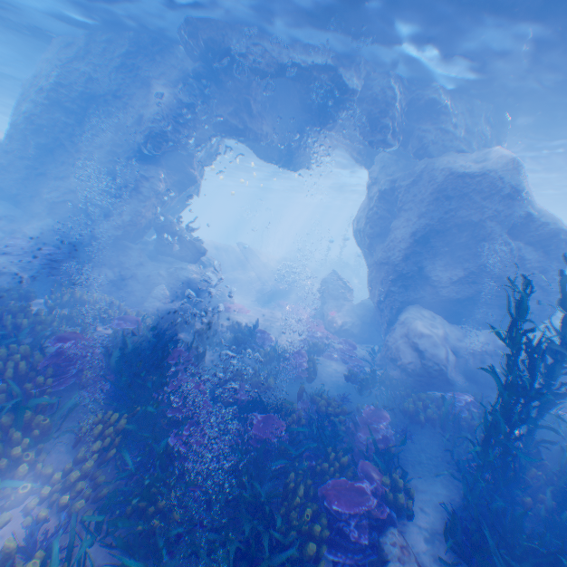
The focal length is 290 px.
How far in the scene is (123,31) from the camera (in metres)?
12.1

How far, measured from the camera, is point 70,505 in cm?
488

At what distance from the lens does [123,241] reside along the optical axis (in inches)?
576

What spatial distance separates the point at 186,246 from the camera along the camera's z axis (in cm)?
1571

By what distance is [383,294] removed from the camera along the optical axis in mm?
14341

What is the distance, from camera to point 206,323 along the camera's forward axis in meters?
16.0

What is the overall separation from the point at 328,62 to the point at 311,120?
122 inches

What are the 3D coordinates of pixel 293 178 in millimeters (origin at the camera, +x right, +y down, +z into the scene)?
(1273, -14248, 39393)

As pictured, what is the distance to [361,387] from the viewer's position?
37.5 feet

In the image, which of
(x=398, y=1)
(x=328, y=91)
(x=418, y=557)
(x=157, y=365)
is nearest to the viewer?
(x=418, y=557)

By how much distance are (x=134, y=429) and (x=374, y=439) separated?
612cm

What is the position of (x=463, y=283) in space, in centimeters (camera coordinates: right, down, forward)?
(766, -2, 1239)

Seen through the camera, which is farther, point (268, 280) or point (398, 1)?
point (268, 280)

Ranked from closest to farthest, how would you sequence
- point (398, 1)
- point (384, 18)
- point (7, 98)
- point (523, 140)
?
point (398, 1) < point (384, 18) < point (523, 140) < point (7, 98)

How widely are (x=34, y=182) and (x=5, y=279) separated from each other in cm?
646

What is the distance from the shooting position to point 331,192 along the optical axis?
150 feet

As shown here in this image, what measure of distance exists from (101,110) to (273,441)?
16.1 m

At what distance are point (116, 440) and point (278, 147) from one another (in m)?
15.1

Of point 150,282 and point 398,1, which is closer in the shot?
point 398,1

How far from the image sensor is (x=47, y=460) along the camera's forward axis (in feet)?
16.9

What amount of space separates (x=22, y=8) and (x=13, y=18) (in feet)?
4.60

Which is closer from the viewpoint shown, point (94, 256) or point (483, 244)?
point (483, 244)

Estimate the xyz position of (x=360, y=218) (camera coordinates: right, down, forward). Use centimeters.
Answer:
(446, -379, 1693)
